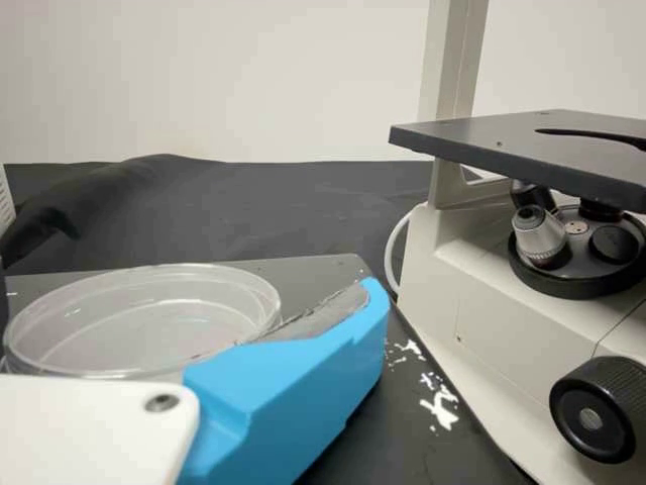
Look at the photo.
- From the camera's point of view, how much farther is pixel column 603, row 80 than pixel column 566, row 327?
- 59 centimetres
- I'm wondering how far pixel column 566, row 327 is from pixel column 13, row 150.
- 108 centimetres
- Range to pixel column 378, row 73?
- 89 centimetres
- Tell me the distance between pixel column 239, row 101 and pixel column 41, row 83.
- 39 centimetres
- how far between pixel column 603, row 80 and pixel column 301, row 104
- 57 centimetres
- In this photo, does pixel column 13, row 150 lie less than 42 centimetres from the point the shot was taken from? Write 1 for yes and 0 for no.
- 0
- Pixel column 301, row 104 — depth?
- 91 centimetres
- Please tell me the depth of pixel column 41, row 83 as seen from the camera.
- 89 centimetres
